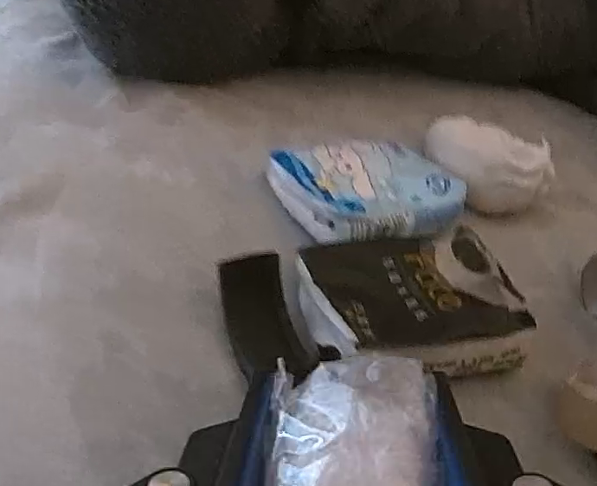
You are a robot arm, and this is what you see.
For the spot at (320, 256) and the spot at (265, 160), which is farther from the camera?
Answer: the spot at (265, 160)
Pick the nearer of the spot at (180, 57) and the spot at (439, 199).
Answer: the spot at (439, 199)
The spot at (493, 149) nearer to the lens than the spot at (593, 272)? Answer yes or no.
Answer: no
